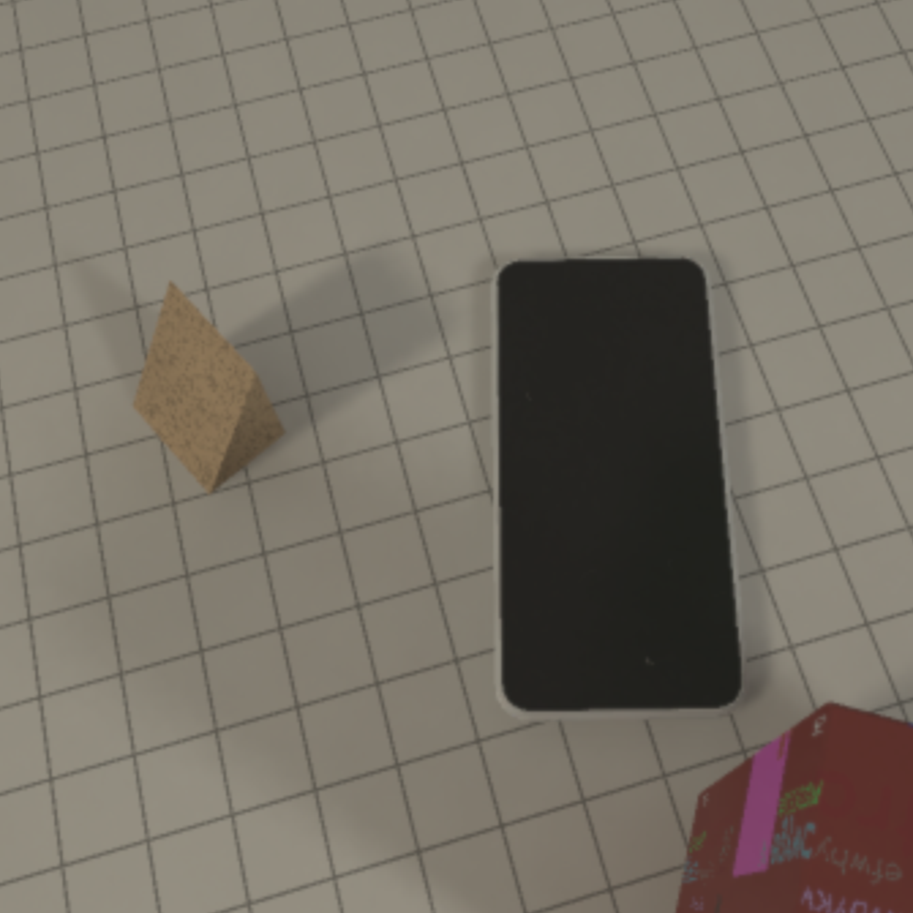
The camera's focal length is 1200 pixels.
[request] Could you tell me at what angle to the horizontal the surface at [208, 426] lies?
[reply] 57°
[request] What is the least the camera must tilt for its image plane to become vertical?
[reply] 69°
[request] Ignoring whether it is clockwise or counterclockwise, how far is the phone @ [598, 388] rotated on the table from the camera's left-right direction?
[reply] 90°
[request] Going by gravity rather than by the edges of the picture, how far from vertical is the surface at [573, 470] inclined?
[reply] 90°
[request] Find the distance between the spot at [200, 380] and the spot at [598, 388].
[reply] 12.8 centimetres
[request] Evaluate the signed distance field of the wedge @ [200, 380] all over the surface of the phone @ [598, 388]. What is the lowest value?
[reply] 6.9 centimetres
